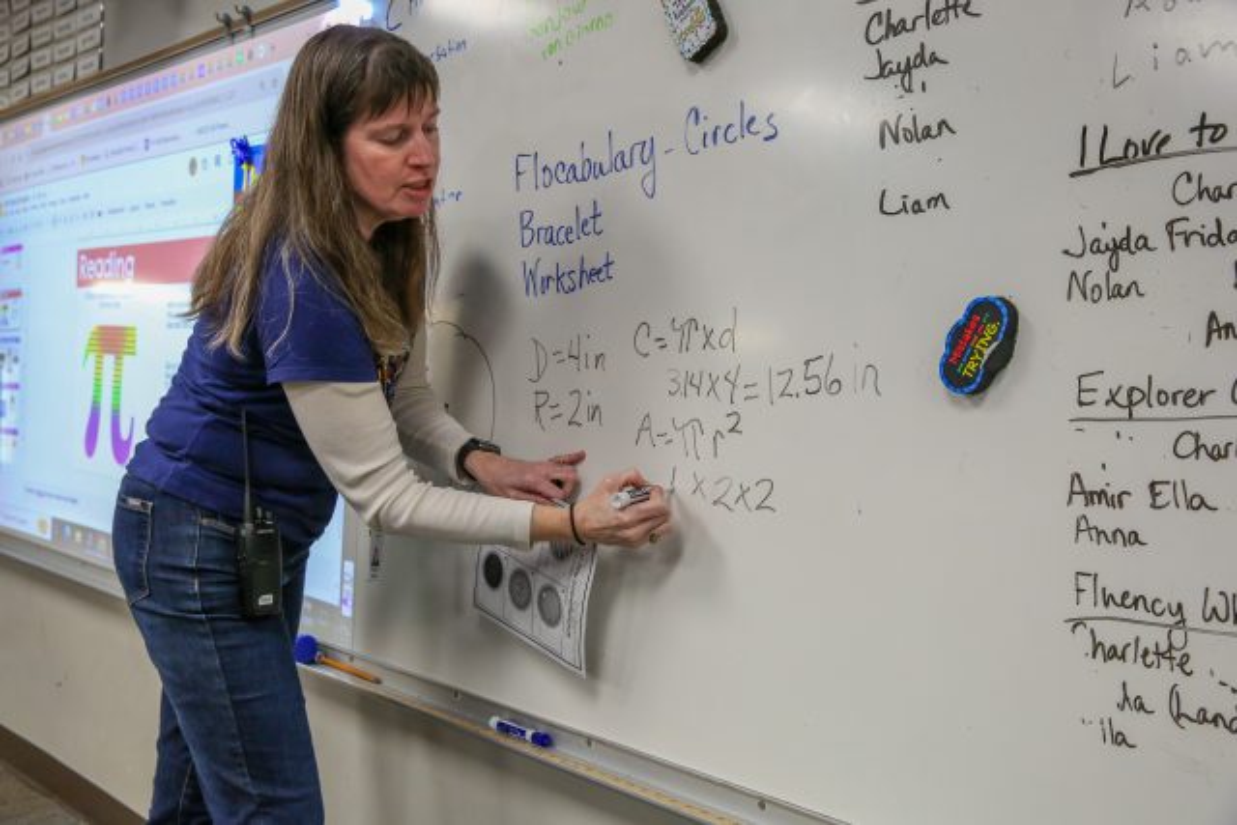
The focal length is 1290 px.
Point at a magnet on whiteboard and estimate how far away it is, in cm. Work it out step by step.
Position in the image: (978, 344)
Edges: (953, 393), (1004, 298)
Apparent size = √((1004 - 953)² + (393 - 298)²) = 108 px
True size ≈ 10.6 cm
Depth = focal length · true size / apparent size = 1290 · 10.6 / 108 = 126.6 cm
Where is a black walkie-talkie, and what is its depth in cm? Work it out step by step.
Position in the image: (258, 551)
Edges: (242, 410), (263, 615)
Apparent size = √((263 - 242)² + (615 - 410)²) = 206 px
True size ≈ 24.5 cm
Depth = focal length · true size / apparent size = 1290 · 24.5 / 206 = 153.4 cm
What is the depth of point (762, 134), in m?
1.422
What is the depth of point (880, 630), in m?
1.338
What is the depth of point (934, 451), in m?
1.304
